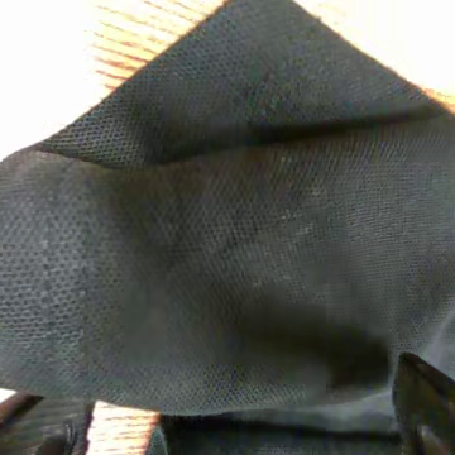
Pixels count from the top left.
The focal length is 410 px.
* **jaw tip to the cloth at pixel (268, 228) distance:** 0.036 m.
